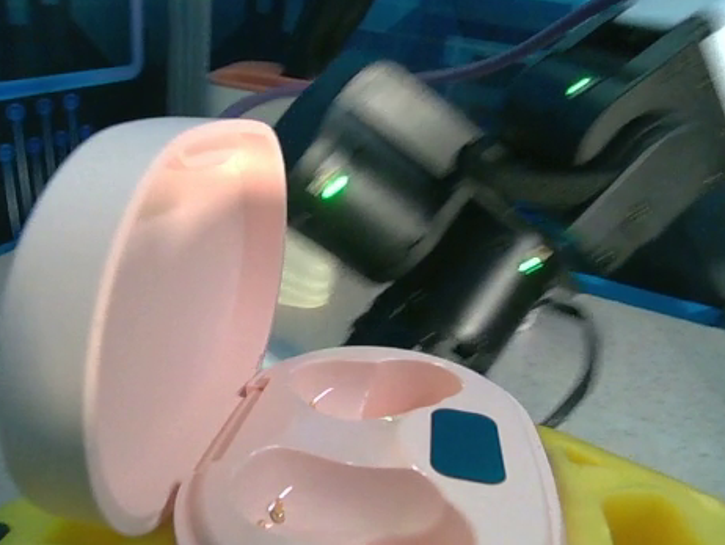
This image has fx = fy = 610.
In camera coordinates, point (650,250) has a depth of 27.9 inches.
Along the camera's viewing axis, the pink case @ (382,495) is 2.4 inches out.
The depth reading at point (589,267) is 8.4 inches.
